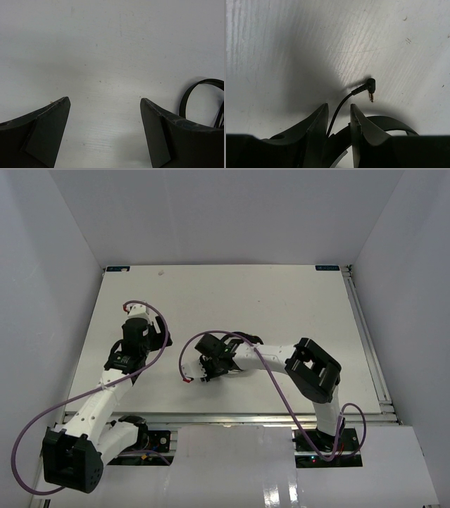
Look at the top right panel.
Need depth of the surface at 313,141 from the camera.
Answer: Around 8.3 centimetres.
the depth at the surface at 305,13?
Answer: Around 10.6 centimetres.
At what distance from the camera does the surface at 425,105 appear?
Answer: Around 19.4 centimetres.
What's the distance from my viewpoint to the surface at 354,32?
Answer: Around 12.2 centimetres.
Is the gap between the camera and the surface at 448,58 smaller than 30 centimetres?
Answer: Yes.
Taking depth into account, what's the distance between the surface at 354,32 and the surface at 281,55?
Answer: Around 5.5 centimetres.
